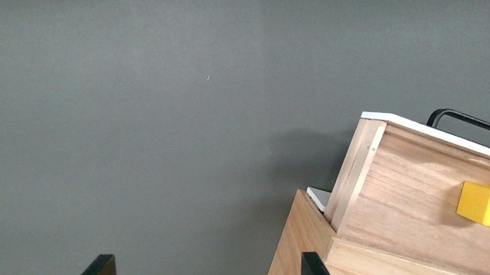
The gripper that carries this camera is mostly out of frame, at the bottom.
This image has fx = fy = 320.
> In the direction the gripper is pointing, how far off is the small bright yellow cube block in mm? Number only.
273
